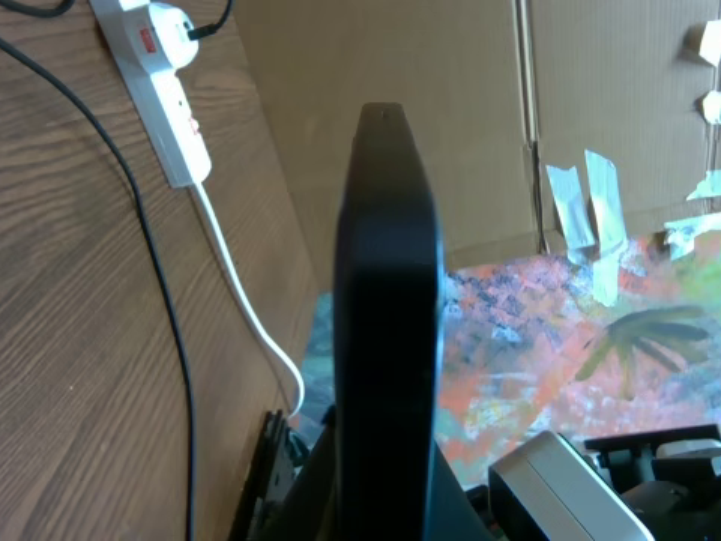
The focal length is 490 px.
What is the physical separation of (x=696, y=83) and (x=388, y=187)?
98.3 centimetres

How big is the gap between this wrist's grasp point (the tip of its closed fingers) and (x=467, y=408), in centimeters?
111.5

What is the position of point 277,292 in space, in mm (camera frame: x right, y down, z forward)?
(-120, 32, 716)

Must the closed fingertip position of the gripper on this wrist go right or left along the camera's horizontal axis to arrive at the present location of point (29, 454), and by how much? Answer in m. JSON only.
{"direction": "left", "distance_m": 0.180}

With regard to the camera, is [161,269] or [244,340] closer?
[161,269]

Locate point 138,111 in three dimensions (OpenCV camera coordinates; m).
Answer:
(-0.193, -0.138, 0.434)

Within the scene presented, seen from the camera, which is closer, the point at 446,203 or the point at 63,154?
the point at 63,154

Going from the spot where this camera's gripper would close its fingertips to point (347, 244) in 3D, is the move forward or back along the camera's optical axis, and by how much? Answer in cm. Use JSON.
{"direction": "back", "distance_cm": 4.1}

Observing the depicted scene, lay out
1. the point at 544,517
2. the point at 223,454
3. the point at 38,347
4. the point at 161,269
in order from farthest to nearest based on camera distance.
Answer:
1. the point at 223,454
2. the point at 161,269
3. the point at 38,347
4. the point at 544,517

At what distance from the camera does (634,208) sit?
0.901 metres

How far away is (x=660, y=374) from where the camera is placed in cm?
109.0

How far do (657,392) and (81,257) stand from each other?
1.222m

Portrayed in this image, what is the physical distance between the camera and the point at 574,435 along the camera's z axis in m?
1.174

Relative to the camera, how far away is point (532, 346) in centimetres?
105.7

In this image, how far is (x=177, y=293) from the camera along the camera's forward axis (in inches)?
17.60

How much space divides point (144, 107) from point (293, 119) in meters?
0.420

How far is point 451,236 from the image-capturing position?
36.49 inches

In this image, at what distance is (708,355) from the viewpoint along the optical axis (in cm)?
106.2

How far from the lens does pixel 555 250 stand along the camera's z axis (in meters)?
0.940

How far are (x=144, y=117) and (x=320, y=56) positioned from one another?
427 millimetres

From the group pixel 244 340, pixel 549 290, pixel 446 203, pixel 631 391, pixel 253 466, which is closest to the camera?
pixel 253 466

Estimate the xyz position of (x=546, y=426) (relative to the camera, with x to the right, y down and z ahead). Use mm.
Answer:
(454, 380, 1168)

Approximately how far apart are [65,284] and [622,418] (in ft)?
4.020

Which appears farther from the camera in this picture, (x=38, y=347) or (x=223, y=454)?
(x=223, y=454)

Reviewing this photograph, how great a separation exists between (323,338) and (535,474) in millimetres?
924

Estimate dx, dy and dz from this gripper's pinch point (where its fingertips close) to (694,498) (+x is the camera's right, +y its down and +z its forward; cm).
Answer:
(16.3, 7.9, 13.7)

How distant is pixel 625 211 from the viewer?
905 millimetres
